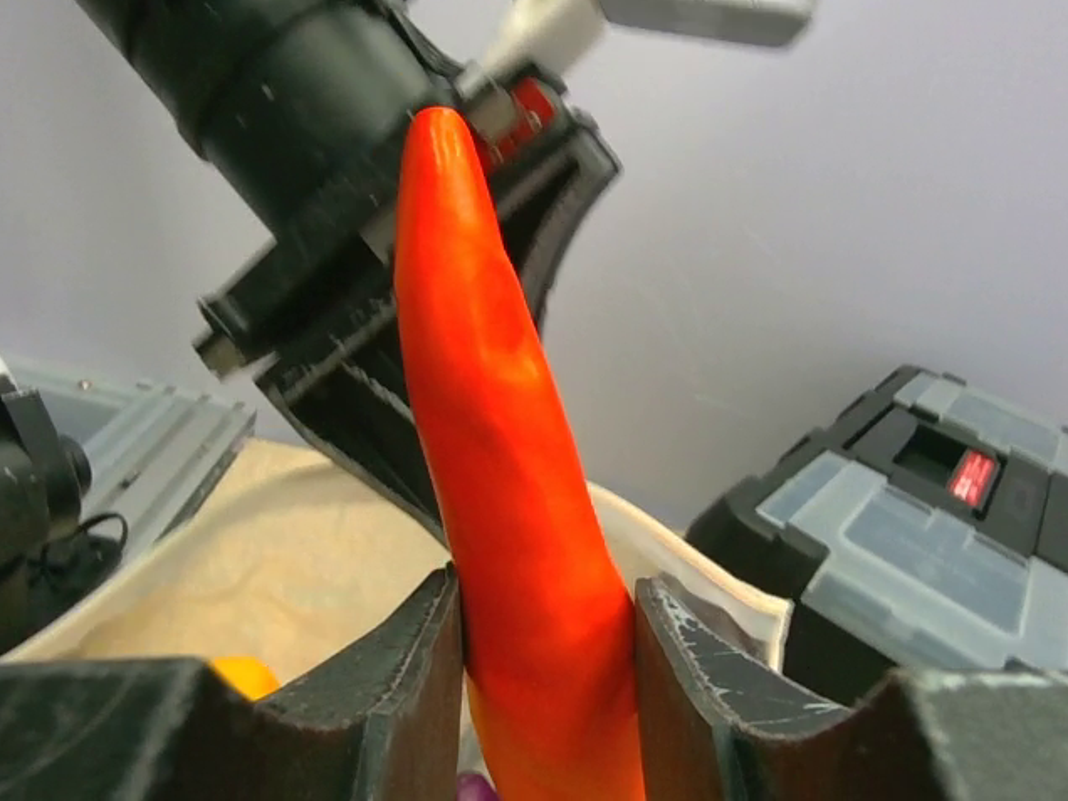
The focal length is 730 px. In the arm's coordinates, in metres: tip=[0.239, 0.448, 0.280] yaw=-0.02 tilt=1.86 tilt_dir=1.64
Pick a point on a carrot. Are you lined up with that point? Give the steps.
Carrot: pixel (486, 365)
Going straight down, the gripper lands at: (485, 768)
Gap right in the picture ≈ -0.025 m
Gap up in the picture ≈ -0.009 m (measured in the arm's xy plane; from this camera angle, the point appears above the landing spot)
Picture right, in the arm's axes = (cos(yaw), sin(yaw)) = (cos(-0.02), sin(-0.02)) = (1.000, -0.020)
Picture up, in the arm's axes = (-sin(yaw), cos(yaw)) = (0.020, 1.000)
Move = gap right × picture right + gap up × picture up = -0.025 × (1.000, -0.020) + (-0.009) × (0.020, 1.000) = (-0.025, -0.008) m
New position = tip + move = (0.239, 0.448) + (-0.025, -0.008) = (0.214, 0.440) m
Distance to move = √((-0.025)² + (-0.008)²) = 0.026 m
Lined up (within 0.02 m)? 0.026 ≥ 0.02, so no
